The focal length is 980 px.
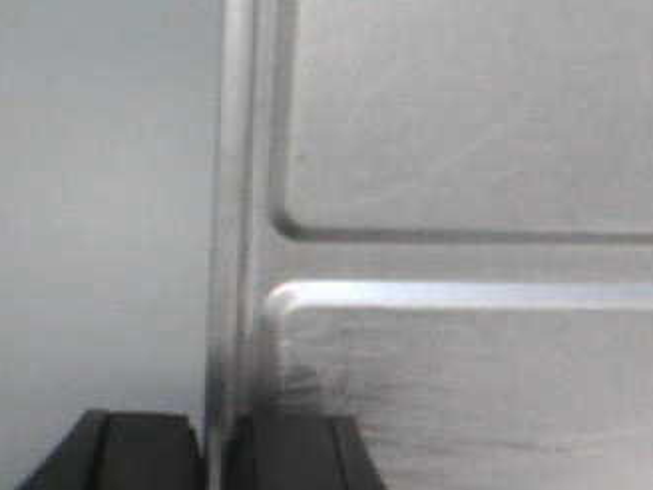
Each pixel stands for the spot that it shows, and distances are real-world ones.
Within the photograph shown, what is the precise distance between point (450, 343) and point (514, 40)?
0.137 ft

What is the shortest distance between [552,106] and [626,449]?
0.169ft

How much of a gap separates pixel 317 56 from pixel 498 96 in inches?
1.00

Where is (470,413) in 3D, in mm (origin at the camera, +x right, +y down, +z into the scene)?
(20, 24, 145)

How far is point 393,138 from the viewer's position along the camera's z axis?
136 mm

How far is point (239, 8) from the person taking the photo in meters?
0.124

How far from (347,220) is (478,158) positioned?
2.0 centimetres

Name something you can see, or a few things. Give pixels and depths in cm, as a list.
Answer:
- tray (542,96): 13.9 cm

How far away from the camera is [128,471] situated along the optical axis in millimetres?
101

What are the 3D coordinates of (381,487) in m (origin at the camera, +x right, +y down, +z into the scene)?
(0.006, 0.025, 0.105)

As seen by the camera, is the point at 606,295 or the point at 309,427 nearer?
the point at 309,427

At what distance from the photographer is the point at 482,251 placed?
14.2 cm

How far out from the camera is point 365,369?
140 millimetres

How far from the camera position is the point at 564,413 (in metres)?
0.148

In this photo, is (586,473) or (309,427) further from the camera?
(586,473)

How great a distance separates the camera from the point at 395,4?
0.432 ft

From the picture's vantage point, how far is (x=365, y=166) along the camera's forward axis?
13.5cm
